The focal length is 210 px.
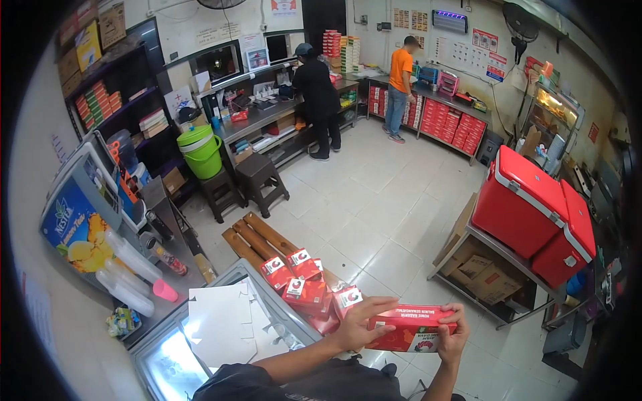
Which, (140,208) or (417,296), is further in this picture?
(417,296)

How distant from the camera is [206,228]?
192.0 centimetres

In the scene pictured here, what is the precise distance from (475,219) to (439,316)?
825 mm

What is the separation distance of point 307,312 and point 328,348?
19.98 inches

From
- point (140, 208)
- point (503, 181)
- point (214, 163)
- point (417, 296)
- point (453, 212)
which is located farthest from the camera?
point (453, 212)

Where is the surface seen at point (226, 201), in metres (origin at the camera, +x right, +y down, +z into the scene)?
(-1.026, 0.040, 1.999)

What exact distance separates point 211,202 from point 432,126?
2980 millimetres

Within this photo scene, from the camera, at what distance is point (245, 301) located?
67.6 centimetres

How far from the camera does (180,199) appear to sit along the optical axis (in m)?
2.00

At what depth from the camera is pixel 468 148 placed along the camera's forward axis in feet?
7.31

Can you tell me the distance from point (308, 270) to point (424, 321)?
709 millimetres

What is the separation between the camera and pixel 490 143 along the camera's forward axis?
2088 mm

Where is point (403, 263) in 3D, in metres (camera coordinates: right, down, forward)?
(0.682, 0.562, 1.600)

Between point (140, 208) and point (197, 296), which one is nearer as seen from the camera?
point (197, 296)

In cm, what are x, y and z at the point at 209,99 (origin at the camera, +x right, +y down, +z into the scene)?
(-120.8, -103.7, 174.2)

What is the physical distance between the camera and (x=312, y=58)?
1.81m

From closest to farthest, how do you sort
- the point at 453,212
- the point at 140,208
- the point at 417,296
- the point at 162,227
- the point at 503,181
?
the point at 503,181 < the point at 162,227 < the point at 140,208 < the point at 417,296 < the point at 453,212

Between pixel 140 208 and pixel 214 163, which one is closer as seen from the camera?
pixel 140 208

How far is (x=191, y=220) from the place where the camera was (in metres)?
2.01

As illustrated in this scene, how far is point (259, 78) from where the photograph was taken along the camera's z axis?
218.5 centimetres

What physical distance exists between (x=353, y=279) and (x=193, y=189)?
1912 millimetres

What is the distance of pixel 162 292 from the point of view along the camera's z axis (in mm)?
580

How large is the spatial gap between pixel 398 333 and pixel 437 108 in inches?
113.94
